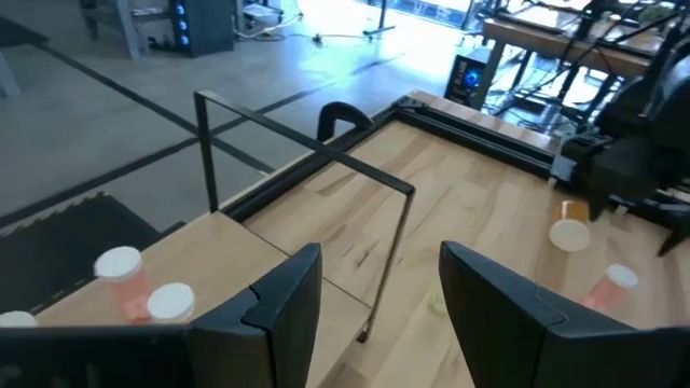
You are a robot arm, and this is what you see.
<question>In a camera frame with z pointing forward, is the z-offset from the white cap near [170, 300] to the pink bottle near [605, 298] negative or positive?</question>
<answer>positive</answer>
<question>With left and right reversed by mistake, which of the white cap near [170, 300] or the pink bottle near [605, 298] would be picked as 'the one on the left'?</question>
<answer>the pink bottle</answer>
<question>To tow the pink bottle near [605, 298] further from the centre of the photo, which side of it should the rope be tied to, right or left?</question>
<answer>right</answer>
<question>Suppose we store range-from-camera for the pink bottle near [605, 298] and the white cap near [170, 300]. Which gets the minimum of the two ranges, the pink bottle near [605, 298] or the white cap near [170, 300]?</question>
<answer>the white cap</answer>
